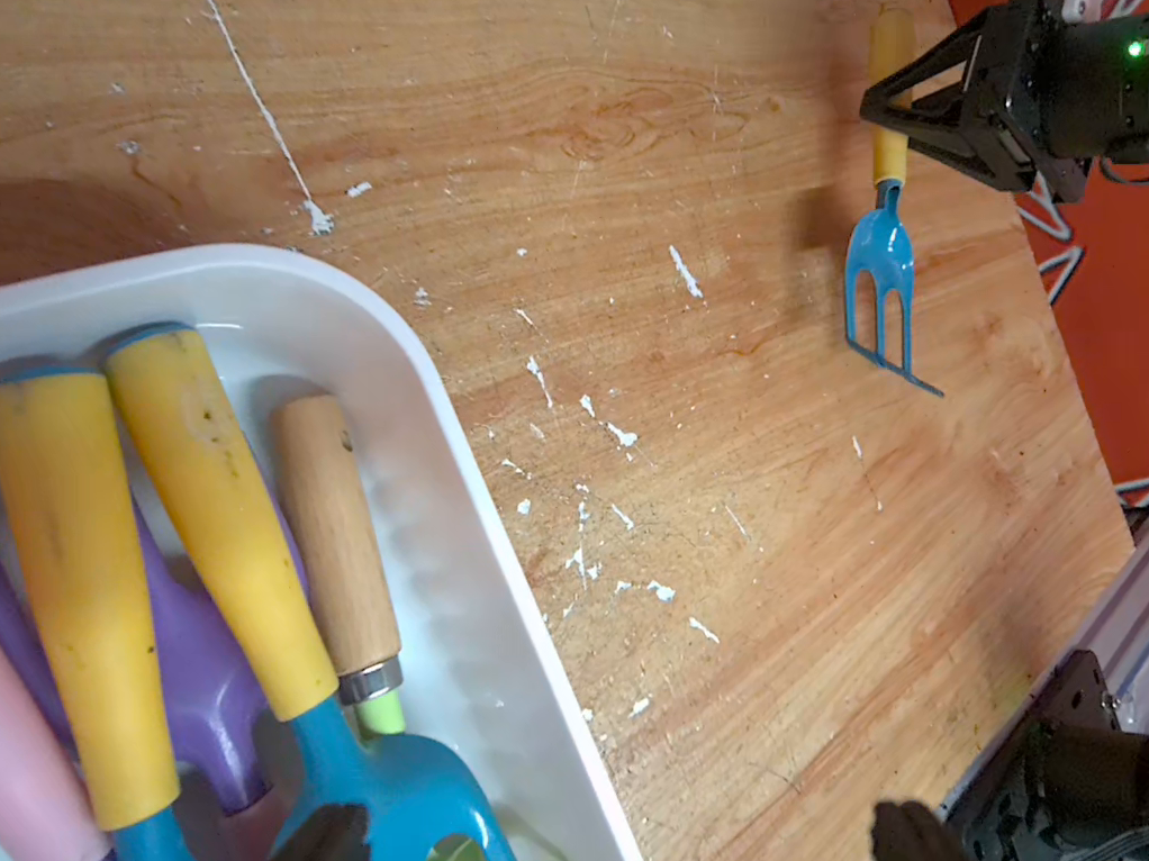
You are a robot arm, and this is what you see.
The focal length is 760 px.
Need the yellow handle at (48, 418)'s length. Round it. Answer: 10 cm
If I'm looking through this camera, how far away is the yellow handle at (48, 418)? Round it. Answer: 17 cm
